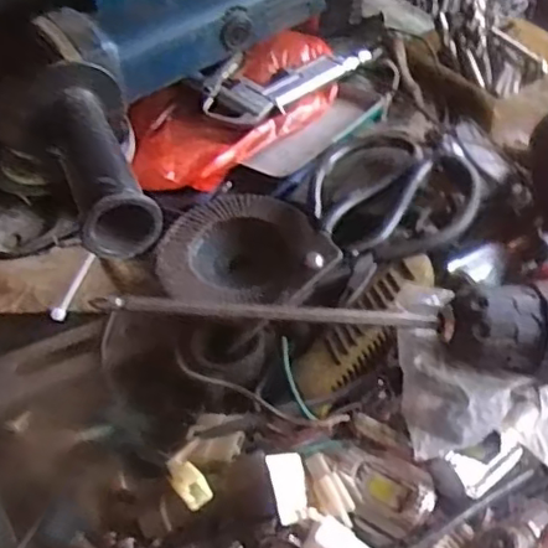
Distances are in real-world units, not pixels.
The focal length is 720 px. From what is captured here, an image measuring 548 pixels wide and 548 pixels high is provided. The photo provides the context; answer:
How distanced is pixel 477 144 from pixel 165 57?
22.3cm

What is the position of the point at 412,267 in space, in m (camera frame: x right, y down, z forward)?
(0.081, -0.004, 0.422)

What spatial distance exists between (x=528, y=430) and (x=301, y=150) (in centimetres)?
25.3

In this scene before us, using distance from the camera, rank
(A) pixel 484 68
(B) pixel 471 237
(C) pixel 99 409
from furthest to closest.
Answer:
1. (A) pixel 484 68
2. (B) pixel 471 237
3. (C) pixel 99 409

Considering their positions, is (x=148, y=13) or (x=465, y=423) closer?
(x=465, y=423)

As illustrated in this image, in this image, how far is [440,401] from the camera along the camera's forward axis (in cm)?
35.8

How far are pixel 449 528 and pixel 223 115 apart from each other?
32.5cm

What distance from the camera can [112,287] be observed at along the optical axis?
1.489 feet

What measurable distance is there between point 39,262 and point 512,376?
294 mm

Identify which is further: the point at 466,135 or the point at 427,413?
the point at 466,135

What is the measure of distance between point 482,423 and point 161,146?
29.3 centimetres

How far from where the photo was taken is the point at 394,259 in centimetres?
41.6

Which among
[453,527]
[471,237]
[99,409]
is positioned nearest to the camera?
[453,527]

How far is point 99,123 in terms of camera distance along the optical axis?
0.443 meters

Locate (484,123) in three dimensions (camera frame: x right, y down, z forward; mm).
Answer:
(159, -114, 544)

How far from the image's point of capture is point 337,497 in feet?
1.117

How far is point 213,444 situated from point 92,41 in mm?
268

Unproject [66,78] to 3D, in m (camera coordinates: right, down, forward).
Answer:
(-0.133, -0.125, 0.456)

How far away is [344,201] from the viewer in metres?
0.430

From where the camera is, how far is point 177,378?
1.276 feet

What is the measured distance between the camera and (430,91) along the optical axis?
1.870 ft

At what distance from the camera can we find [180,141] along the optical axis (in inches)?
20.25

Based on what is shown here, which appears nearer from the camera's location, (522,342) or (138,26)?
(522,342)
